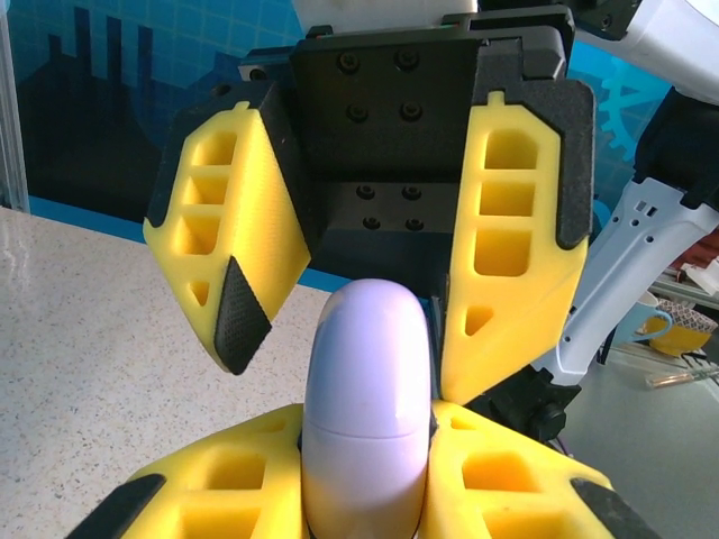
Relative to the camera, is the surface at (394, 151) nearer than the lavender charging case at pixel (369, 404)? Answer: no
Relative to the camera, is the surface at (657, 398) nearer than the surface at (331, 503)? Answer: no
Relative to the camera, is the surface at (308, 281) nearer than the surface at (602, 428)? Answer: no
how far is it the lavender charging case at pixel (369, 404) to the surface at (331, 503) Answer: about 0.6 inches
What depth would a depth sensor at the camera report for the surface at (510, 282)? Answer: about 3.3 inches
